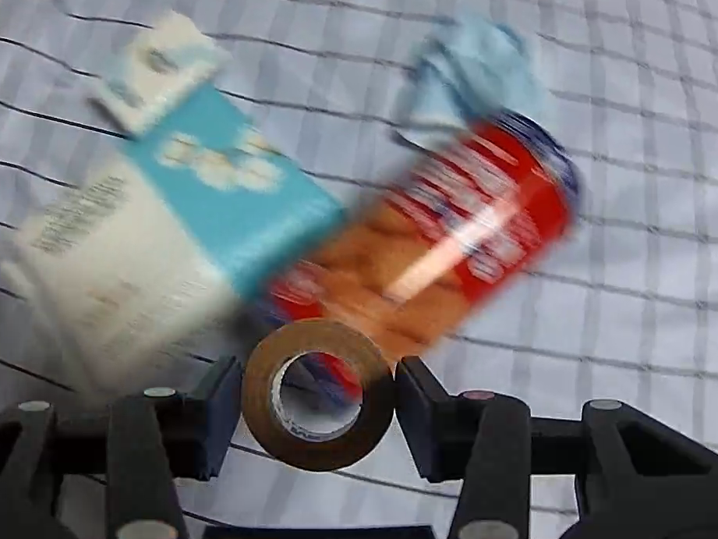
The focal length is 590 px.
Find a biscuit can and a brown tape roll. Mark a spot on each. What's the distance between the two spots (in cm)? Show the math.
Biscuit can: pixel (482, 207), depth ≈ 24.1 cm
Brown tape roll: pixel (308, 450), depth ≈ 14.1 cm
Difference in the image plane ≈ 9.7 cm
Depth difference = 24.1 - 14.1 = 10.0 cm
Total distance = √(difference in the image plane² + depth difference²) = √(9.7² + 10.0²) = 13.9 cm
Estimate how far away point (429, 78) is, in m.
0.319
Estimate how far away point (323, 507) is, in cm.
25.3
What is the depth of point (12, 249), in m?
0.277
